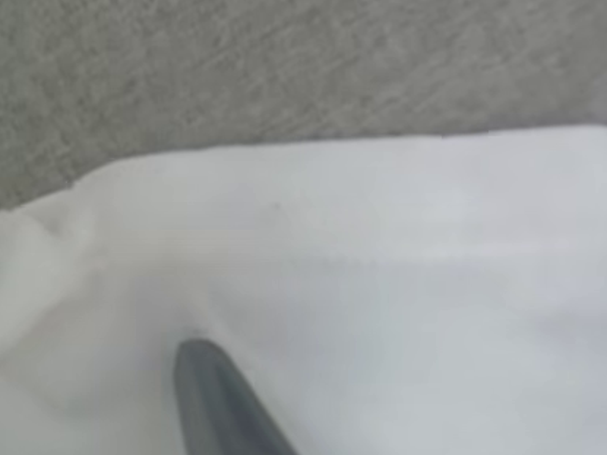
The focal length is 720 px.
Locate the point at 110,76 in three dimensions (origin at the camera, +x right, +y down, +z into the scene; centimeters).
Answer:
(-2.6, -2.2, 10.1)

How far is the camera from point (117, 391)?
3.89 inches

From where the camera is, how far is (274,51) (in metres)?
0.11

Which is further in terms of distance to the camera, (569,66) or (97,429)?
(569,66)

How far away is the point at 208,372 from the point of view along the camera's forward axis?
0.10 meters

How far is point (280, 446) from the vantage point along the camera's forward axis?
8.5cm

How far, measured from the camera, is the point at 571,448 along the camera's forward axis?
0.12 m

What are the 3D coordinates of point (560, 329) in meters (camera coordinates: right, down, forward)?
(0.037, 0.016, 0.121)

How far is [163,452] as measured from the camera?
0.328ft

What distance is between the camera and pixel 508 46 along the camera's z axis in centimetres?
12.1

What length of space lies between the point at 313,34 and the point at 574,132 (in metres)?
0.04

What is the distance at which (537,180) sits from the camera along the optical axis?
0.396 ft

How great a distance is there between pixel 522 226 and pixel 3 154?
0.249 ft

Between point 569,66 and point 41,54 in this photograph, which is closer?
point 41,54

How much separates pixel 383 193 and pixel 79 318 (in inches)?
1.84

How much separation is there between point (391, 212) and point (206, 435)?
0.04m

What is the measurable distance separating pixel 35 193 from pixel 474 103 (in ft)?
0.21

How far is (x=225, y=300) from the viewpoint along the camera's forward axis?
10.4 cm

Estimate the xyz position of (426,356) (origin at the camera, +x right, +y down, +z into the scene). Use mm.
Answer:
(17, 19, 113)
